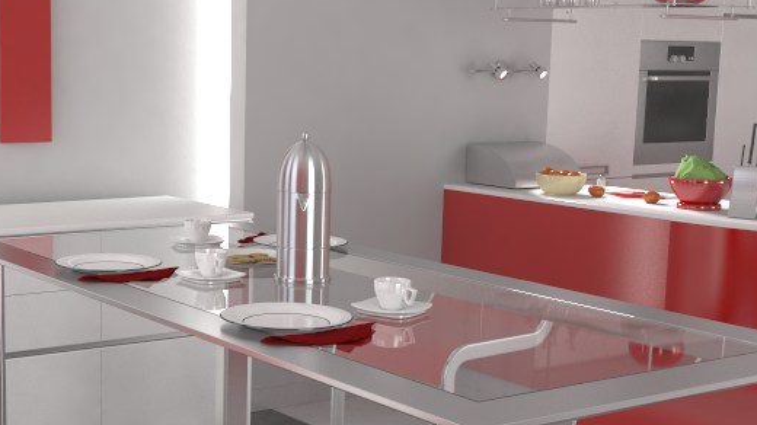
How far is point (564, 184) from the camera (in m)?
5.221
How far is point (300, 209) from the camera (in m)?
2.456
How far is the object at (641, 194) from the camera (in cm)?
521.1
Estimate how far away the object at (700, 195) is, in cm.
482.2
